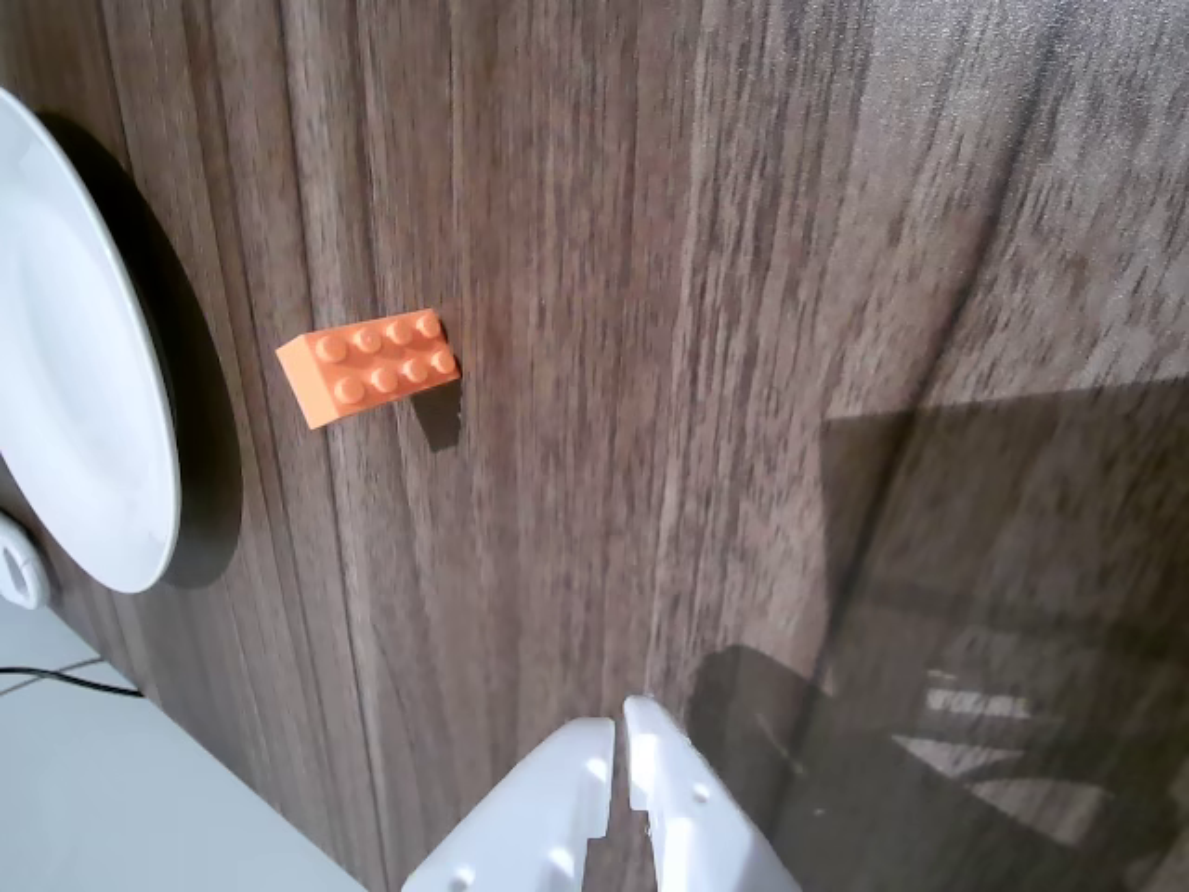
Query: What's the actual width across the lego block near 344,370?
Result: 0.6 in
